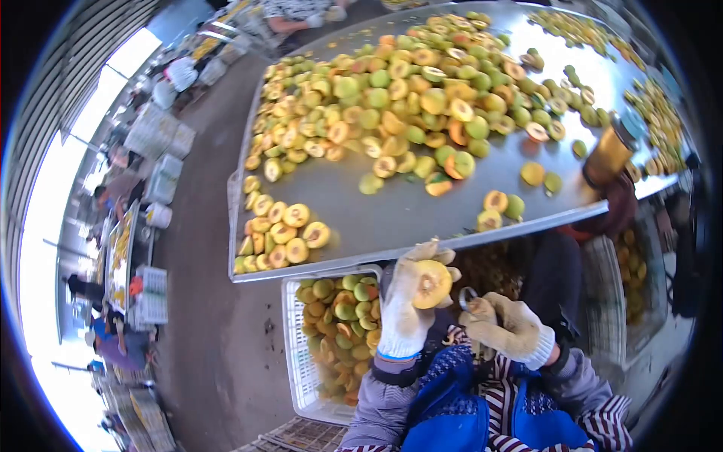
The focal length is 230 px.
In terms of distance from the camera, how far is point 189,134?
203.8 centimetres

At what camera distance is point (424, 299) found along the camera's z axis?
0.891 ft

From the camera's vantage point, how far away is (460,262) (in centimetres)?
70.7

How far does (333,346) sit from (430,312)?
1.776 feet

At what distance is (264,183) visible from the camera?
78.0 centimetres

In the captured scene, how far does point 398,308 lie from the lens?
0.845 ft

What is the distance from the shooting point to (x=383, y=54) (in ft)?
1.71

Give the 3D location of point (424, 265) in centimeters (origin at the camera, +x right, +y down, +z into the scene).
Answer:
(8.5, 5.1, 27.6)

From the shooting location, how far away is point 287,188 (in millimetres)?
720

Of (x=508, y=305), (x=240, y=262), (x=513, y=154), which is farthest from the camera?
(x=240, y=262)

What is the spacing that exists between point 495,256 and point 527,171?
0.37 metres

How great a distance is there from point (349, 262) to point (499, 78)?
0.63 metres

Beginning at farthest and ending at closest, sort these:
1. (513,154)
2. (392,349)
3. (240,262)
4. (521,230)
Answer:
1. (240,262)
2. (513,154)
3. (521,230)
4. (392,349)

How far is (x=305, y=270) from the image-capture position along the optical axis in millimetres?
539

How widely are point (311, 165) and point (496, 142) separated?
54.1 centimetres

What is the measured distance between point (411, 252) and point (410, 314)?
8.3cm

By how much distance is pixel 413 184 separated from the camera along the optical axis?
1.793ft

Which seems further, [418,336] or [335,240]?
[335,240]

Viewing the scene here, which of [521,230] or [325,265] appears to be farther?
[325,265]

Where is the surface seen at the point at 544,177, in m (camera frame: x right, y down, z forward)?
(0.453, -0.111, 0.409)

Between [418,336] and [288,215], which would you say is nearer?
[418,336]

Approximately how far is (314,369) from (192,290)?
122.5 centimetres

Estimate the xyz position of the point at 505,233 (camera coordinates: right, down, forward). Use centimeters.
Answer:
(29.2, 1.8, 38.3)
